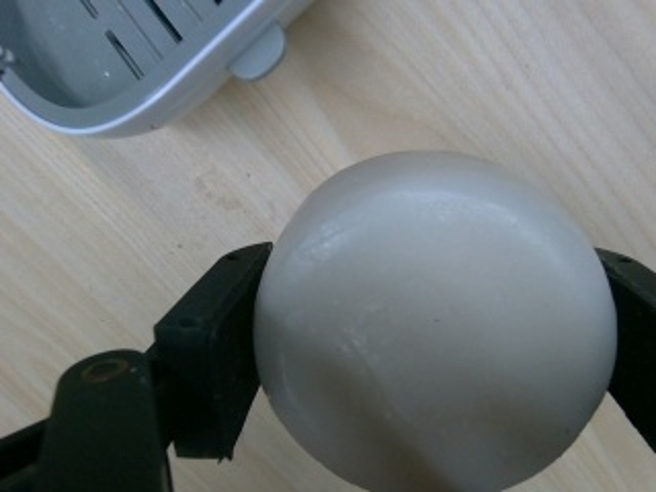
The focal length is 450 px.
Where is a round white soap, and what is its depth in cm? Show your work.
Location: (437, 337)
Endpoints: (257, 321), (613, 321)
Size in the image = 613 − 257 = 356 px
Real size ≈ 5.9 cm
Depth = focal length × real size ÷ size in the image = 450 × 5.9 ÷ 356 = 7.5 cm
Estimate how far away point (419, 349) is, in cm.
7.1
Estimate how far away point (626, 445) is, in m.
0.215
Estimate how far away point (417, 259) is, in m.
0.068
